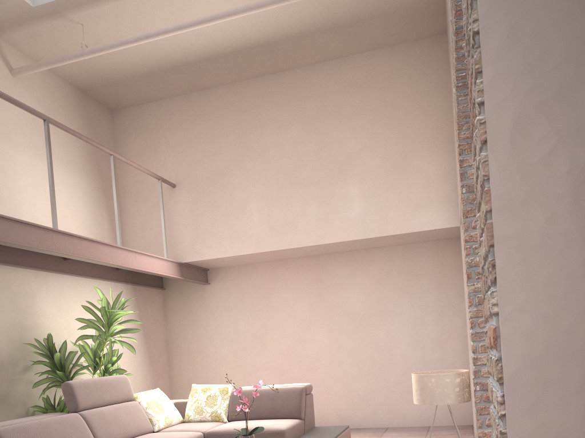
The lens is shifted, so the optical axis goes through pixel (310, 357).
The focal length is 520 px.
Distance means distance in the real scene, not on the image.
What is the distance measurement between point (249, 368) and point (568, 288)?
19.7 feet

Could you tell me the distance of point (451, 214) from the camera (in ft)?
18.1

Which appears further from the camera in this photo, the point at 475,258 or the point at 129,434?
the point at 129,434

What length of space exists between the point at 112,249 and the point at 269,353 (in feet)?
8.06

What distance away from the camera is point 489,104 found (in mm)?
1125

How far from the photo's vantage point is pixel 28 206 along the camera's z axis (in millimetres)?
5174

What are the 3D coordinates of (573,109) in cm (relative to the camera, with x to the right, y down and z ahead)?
(55, -52, 108)

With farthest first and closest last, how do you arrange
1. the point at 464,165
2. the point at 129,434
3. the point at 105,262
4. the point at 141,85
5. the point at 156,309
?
the point at 156,309, the point at 141,85, the point at 105,262, the point at 129,434, the point at 464,165

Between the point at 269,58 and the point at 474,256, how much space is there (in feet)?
12.7

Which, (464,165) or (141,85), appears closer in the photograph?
(464,165)

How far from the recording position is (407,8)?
4987 mm

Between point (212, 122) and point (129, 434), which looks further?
point (212, 122)

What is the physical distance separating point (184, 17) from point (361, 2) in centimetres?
167

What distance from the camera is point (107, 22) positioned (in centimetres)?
486

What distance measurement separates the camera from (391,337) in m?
6.41

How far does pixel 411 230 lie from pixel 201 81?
3.02 m

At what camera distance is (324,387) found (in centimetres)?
667

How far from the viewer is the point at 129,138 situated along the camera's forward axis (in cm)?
653

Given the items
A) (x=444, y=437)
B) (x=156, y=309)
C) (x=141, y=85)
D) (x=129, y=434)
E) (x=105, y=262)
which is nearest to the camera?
(x=129, y=434)

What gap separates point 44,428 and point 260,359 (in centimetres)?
344

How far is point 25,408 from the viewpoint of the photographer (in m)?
4.86

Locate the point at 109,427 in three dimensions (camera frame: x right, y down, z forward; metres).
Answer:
(-1.67, 0.59, 4.32)

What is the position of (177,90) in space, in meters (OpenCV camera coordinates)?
(-1.59, -3.19, 6.19)
